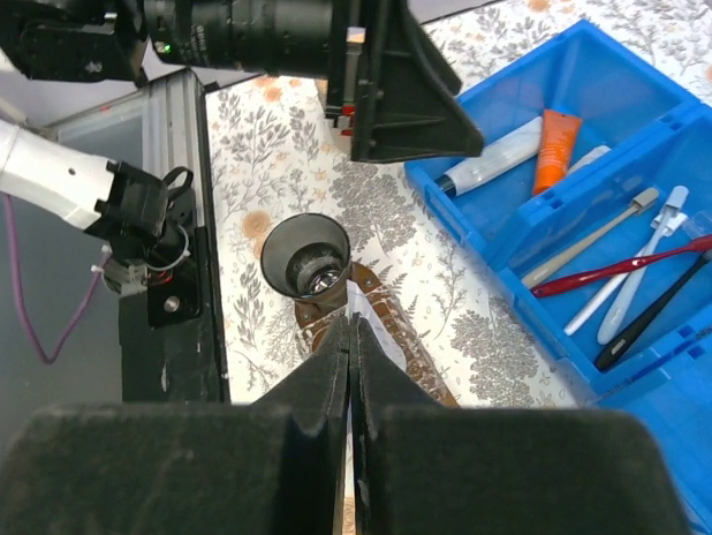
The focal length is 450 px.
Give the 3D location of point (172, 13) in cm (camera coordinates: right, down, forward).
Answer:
(-10.0, -13.8, 24.4)

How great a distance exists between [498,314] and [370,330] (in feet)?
1.258

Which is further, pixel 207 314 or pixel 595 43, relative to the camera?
pixel 207 314

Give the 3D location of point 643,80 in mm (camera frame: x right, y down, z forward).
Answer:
(284, -185, 444)

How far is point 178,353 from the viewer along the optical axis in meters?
0.537

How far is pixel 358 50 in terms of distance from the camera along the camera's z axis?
0.839ft

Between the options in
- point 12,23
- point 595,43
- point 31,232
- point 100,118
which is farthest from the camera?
point 100,118

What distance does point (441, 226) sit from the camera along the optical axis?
21.13 inches

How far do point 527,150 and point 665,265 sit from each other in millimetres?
193

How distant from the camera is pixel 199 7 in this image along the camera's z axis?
0.244 meters

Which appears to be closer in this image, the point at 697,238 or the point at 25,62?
the point at 25,62

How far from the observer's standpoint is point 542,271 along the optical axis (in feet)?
1.570

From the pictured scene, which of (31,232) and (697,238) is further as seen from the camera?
(31,232)

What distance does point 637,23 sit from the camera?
60.2cm

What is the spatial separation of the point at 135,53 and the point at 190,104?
47.5cm

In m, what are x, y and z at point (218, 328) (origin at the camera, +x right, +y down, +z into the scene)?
(-0.166, 0.073, 0.545)

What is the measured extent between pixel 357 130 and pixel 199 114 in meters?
0.523

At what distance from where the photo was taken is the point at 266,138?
0.642m

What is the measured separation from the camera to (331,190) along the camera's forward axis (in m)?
0.587

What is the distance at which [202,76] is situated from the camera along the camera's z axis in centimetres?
73.2

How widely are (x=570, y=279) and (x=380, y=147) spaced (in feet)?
0.969

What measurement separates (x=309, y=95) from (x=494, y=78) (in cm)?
29.2

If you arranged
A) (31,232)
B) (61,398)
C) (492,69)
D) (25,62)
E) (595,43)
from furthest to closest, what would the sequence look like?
(31,232), (492,69), (61,398), (595,43), (25,62)
